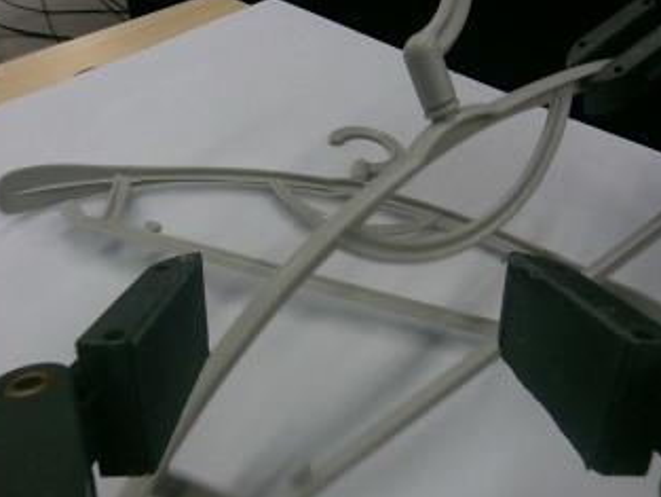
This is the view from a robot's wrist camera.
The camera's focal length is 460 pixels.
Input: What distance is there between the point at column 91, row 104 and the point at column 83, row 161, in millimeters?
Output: Estimated: 72 millimeters.
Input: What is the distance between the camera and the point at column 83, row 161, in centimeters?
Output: The point at column 83, row 161 sits about 32.4 centimeters away.
